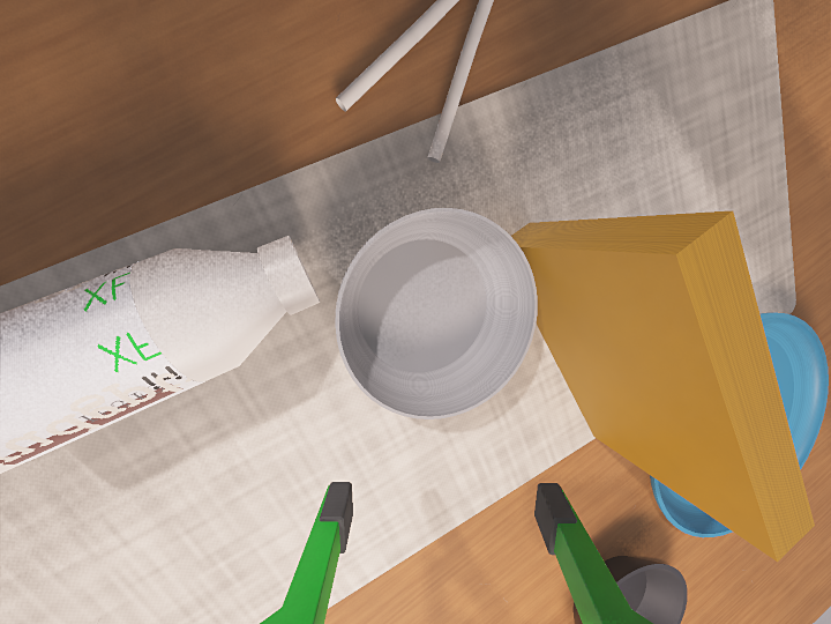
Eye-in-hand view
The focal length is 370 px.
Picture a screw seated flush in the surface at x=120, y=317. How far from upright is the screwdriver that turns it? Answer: 24 deg.
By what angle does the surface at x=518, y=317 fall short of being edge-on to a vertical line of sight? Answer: 18 deg.
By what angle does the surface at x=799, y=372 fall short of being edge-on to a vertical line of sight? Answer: 68 deg.
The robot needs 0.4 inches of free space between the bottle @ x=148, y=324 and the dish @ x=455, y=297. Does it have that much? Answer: No.
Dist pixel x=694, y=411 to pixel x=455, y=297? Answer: 4.5 inches.
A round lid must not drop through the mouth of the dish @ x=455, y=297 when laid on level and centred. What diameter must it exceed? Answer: 3.8 inches.
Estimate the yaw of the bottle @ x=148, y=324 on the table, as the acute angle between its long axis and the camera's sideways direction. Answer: 21 deg.
